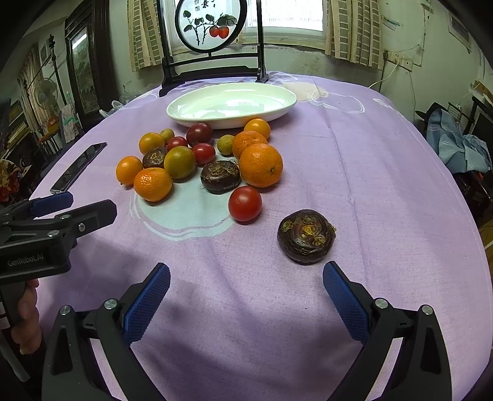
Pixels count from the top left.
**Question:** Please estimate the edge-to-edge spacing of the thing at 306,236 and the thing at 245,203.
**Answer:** 2.4 cm

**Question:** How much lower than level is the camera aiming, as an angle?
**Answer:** 47°

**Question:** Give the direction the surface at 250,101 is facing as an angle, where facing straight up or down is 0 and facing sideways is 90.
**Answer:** 3°

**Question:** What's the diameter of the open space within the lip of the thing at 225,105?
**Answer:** 24.0 cm

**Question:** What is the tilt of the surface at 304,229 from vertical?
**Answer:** 82°

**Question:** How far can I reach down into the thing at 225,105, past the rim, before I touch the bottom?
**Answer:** 3.1 cm

